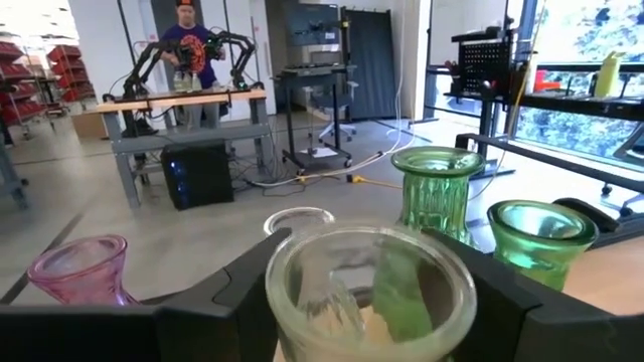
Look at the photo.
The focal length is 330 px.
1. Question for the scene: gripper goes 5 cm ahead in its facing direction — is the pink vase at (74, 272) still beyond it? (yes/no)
No
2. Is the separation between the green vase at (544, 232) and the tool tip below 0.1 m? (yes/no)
Yes
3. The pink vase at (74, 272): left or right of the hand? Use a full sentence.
Aligning the TCP with the pink vase at (74, 272) requires a shift to the left.
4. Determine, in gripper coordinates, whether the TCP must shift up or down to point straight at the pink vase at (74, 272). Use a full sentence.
For pointing at the pink vase at (74, 272), the required vertical shift in the tool frame is down.
